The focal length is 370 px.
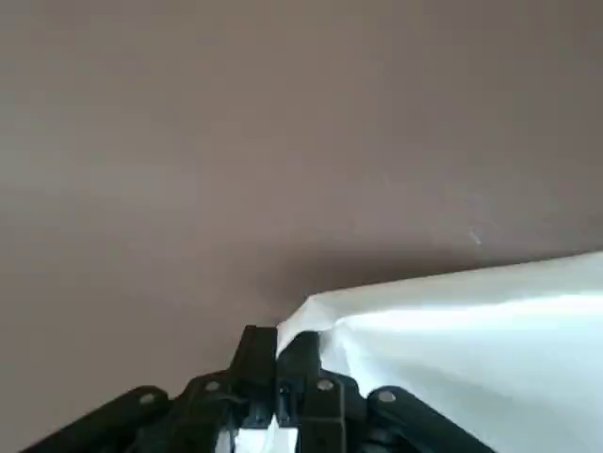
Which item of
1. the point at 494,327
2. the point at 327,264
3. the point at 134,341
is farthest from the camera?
the point at 134,341

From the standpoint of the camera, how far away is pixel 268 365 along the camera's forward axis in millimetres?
115

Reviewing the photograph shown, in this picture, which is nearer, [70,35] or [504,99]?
[504,99]

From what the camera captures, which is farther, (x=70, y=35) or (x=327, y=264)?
(x=70, y=35)

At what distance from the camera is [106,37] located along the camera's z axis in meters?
0.260

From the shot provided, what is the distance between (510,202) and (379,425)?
4.97 inches

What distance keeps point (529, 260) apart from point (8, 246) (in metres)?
0.350

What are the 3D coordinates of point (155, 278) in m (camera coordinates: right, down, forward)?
(-0.095, 0.031, 0.232)

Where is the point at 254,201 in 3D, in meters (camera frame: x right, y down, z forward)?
(-0.029, -0.017, 0.213)

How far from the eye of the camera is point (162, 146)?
0.780 ft

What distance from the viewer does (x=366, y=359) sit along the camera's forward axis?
170 mm

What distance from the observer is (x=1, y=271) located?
0.278 metres

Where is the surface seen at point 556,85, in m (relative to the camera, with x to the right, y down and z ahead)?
(0.117, -0.067, 0.168)

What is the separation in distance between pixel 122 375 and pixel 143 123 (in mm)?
167

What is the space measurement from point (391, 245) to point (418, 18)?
0.395ft

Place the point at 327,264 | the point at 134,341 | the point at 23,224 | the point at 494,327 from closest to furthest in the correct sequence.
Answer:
the point at 494,327
the point at 327,264
the point at 134,341
the point at 23,224

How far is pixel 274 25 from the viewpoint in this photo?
217 mm

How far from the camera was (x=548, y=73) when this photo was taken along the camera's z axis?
6.66 inches

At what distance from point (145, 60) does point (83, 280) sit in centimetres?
15.7

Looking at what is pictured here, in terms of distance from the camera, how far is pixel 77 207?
0.257 m

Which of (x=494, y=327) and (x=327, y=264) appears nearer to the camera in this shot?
(x=494, y=327)

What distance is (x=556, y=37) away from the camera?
16.9 centimetres

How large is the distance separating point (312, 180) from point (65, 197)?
0.187 m
